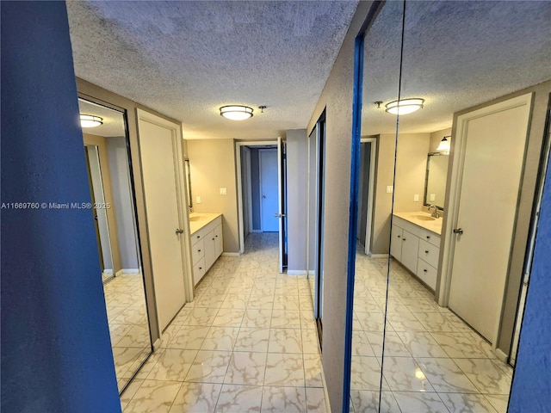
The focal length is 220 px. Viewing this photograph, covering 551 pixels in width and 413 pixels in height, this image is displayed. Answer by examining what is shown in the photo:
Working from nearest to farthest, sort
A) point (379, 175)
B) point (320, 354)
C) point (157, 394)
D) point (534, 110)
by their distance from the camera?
point (534, 110), point (379, 175), point (157, 394), point (320, 354)

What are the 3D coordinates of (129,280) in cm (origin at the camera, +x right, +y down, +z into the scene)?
(-116, 59, 175)

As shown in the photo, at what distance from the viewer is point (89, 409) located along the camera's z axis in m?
0.69

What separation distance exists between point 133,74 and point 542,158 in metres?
1.75

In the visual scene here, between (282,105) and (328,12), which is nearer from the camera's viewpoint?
(328,12)

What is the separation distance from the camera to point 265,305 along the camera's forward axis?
2668 mm

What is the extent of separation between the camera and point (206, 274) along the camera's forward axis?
3.50 meters

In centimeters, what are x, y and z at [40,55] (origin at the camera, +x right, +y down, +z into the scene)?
(-62, -40, 58)

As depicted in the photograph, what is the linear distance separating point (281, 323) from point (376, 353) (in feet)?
5.04

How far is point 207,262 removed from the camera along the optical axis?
3.44 metres

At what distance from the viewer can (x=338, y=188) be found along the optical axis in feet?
3.92

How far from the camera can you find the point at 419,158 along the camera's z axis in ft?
2.34

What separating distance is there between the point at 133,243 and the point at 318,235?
1739 mm

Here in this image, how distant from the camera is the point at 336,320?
128 centimetres

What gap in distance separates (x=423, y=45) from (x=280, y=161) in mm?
2481

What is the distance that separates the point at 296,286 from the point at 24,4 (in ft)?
10.4

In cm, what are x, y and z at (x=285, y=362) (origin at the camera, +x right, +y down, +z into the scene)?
(8, 132, 186)

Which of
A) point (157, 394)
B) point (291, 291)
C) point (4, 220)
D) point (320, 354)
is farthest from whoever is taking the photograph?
point (291, 291)

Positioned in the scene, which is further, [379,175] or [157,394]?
[157,394]

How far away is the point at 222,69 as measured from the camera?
4.15 feet

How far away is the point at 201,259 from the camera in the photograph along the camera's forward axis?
3.20 meters

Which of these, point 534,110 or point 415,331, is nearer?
point 534,110

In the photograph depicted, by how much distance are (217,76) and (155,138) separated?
114 cm
